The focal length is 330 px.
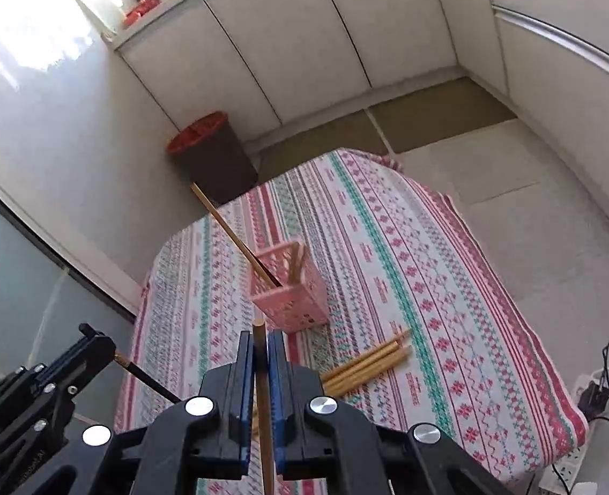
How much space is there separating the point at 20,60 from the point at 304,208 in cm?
86.1

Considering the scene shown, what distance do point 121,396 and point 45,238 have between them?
1.062 feet

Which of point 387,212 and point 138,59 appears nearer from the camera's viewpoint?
point 387,212

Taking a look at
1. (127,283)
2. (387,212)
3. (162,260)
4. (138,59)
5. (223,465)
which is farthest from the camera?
(138,59)

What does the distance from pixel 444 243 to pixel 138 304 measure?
0.620m

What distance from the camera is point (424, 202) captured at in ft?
1.653

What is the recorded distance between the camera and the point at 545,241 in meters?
0.625

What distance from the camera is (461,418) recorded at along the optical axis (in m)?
0.289

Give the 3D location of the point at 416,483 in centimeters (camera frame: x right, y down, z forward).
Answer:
(2.7, 5.2, 5.7)

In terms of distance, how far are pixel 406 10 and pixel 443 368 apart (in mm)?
1214

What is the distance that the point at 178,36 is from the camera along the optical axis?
38.73 inches

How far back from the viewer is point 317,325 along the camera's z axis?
442 mm

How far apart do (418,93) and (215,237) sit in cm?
107.7

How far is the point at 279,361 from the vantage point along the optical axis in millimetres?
97

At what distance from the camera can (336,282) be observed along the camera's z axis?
1.567 ft

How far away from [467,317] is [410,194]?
0.785 feet

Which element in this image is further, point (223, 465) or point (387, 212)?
point (387, 212)

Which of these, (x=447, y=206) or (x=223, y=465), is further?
(x=447, y=206)

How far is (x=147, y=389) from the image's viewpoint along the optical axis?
0.479m

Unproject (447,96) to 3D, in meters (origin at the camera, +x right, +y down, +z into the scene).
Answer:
(0.582, -0.594, 1.130)

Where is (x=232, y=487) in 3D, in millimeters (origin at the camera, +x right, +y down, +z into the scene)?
(-80, 297, 323)

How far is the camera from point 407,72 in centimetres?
116.3

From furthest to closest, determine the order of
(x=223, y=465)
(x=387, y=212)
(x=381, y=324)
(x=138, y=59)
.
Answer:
(x=138, y=59)
(x=387, y=212)
(x=381, y=324)
(x=223, y=465)
